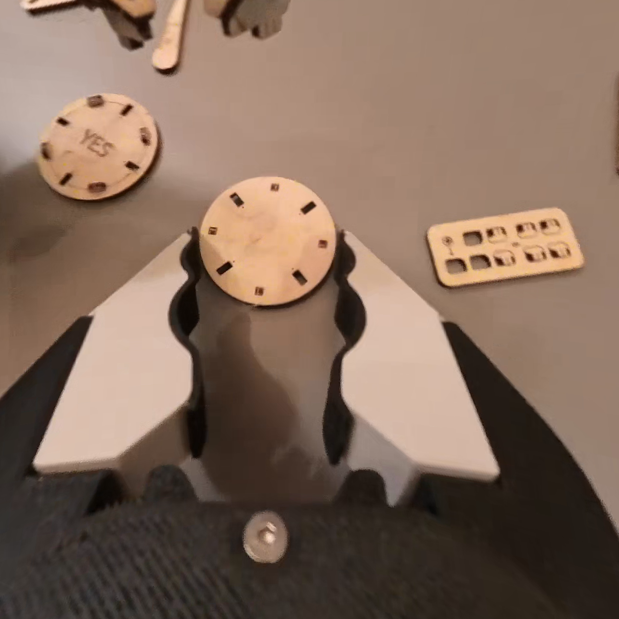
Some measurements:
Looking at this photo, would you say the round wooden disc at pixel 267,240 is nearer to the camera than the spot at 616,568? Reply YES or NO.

NO

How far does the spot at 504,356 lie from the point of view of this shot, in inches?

Somewhere near 6.0 in.

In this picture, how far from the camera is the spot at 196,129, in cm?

Close to 16.0 cm.

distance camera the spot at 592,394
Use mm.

Its depth is about 152 mm.

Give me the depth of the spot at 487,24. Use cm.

17.7 cm.

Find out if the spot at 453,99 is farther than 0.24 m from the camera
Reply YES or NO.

NO

